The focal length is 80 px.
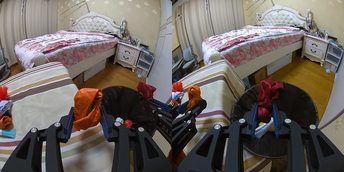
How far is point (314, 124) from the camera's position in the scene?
17.0 centimetres

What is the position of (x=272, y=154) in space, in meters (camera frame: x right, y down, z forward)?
(0.032, 0.172, 0.147)

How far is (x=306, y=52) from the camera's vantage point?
1370 mm

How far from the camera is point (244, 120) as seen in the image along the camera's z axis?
7.9 centimetres

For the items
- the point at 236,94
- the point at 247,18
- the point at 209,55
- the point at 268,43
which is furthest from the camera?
the point at 247,18

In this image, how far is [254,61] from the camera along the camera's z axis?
85.8cm

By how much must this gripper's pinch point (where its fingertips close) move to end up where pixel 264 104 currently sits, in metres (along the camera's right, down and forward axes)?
(-0.003, -0.010, -0.018)

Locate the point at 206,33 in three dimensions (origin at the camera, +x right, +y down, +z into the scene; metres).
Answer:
(-1.734, -1.697, 1.843)

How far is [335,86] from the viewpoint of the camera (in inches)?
28.41

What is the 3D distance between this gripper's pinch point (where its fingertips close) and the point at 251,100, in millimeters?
173

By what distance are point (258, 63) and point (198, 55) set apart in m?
2.48

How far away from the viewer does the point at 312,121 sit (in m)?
0.19

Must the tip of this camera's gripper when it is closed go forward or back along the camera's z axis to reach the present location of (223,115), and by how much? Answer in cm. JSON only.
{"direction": "forward", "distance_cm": 4.9}

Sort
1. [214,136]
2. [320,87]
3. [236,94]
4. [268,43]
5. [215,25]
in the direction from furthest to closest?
1. [215,25]
2. [320,87]
3. [268,43]
4. [236,94]
5. [214,136]

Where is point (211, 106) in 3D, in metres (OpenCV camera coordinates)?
(-0.123, 0.053, 0.187)

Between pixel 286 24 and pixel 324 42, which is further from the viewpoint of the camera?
pixel 286 24

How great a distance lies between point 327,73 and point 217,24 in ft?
11.00

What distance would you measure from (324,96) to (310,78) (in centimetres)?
37.0

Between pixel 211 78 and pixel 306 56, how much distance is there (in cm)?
176.7

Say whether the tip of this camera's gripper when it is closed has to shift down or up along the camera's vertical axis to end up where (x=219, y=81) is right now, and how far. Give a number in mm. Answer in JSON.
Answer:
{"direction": "up", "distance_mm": 50}

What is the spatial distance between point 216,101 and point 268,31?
3.946ft

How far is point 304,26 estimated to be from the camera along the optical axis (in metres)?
1.28

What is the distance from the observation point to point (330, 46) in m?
0.91

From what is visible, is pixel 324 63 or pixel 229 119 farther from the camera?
pixel 324 63

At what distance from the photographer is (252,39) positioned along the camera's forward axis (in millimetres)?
730

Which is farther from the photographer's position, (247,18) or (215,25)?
(247,18)

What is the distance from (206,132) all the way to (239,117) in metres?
0.12
